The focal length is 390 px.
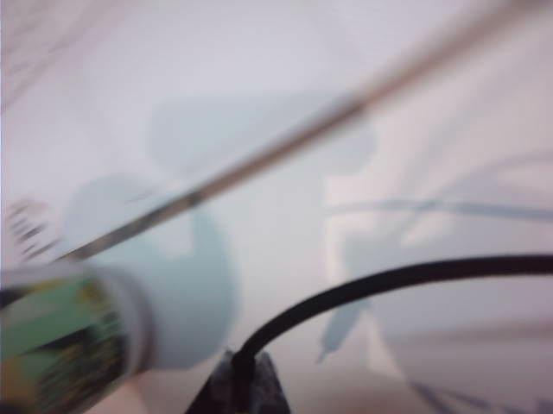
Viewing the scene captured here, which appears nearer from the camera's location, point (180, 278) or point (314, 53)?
point (314, 53)

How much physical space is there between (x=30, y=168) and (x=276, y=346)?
15.3 centimetres

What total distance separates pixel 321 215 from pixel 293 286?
0.101 feet

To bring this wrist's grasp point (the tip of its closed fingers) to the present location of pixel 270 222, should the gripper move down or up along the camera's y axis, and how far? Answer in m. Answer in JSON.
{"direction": "up", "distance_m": 0.030}

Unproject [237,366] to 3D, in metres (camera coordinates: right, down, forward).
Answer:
(-0.010, 0.036, 0.089)

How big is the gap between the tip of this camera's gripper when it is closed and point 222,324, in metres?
0.075

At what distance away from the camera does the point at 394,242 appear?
0.433ft

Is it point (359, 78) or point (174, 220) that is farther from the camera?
point (174, 220)

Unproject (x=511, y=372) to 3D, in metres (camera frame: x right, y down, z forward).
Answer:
(0.071, 0.051, 0.121)

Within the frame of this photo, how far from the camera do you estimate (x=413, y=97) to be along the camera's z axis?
0.402 ft

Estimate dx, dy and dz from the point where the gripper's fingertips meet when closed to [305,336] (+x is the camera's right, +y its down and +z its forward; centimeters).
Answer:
(1.8, 1.3, 5.5)

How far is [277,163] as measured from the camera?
146mm

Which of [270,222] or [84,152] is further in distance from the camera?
[84,152]

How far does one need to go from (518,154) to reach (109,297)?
16.3 centimetres

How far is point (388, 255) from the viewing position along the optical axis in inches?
5.25

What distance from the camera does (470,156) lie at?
0.118 metres

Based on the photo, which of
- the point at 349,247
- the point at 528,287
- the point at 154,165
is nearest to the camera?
the point at 528,287

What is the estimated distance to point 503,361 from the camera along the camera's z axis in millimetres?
122

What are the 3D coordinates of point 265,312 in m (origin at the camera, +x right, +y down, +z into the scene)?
(-0.006, 0.043, 0.157)

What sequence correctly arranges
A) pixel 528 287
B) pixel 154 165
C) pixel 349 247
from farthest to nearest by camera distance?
pixel 154 165 > pixel 349 247 > pixel 528 287

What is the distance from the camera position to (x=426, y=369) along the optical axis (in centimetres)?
13.2

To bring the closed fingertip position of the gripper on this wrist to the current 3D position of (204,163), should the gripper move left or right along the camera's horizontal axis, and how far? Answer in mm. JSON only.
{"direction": "left", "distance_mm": 21}

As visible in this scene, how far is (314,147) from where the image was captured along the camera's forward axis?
0.139 metres

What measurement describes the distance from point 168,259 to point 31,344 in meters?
0.060

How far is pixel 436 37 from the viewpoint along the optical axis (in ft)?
0.376

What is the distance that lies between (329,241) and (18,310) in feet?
0.362

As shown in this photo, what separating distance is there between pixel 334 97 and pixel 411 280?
6.6 cm
